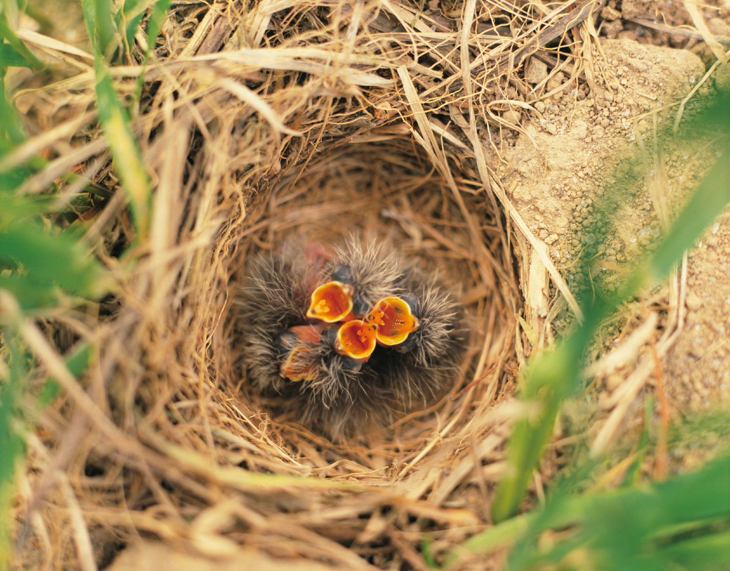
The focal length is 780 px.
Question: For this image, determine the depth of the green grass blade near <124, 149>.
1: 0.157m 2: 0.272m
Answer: 1

